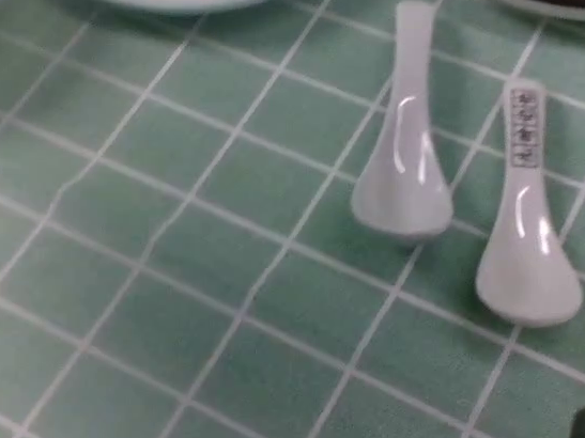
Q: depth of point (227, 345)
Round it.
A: roughly 38 centimeters
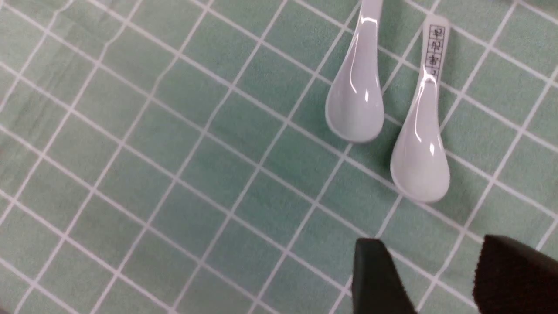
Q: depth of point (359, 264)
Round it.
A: roughly 10 centimeters
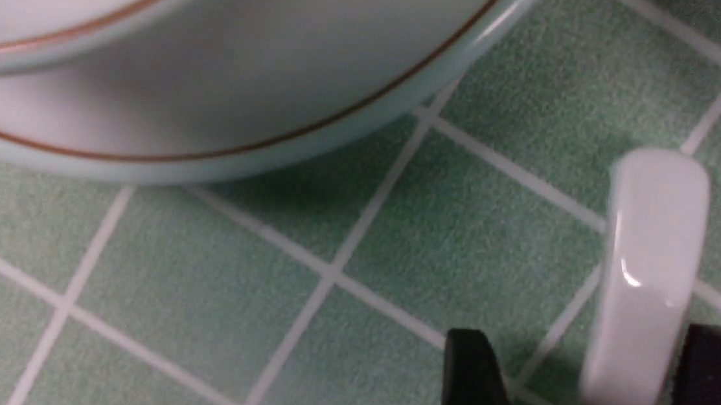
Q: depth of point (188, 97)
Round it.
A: roughly 11 centimeters
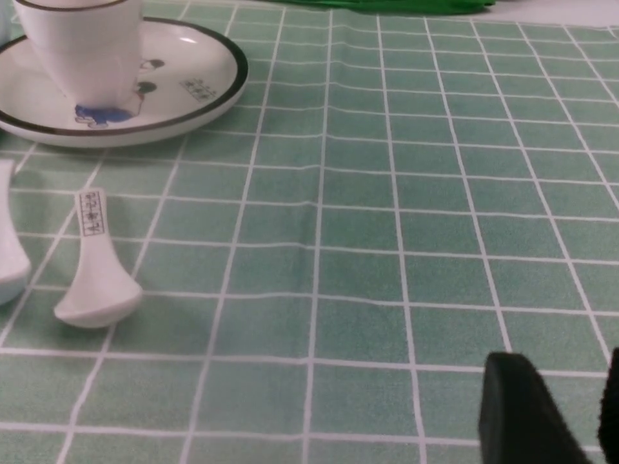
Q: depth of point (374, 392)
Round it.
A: roughly 27 centimeters
